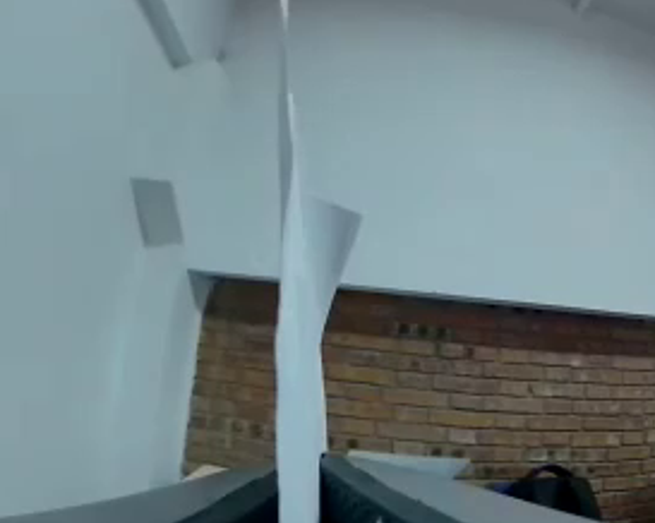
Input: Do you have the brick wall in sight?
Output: yep
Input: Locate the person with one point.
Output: I can't find the person in this picture.
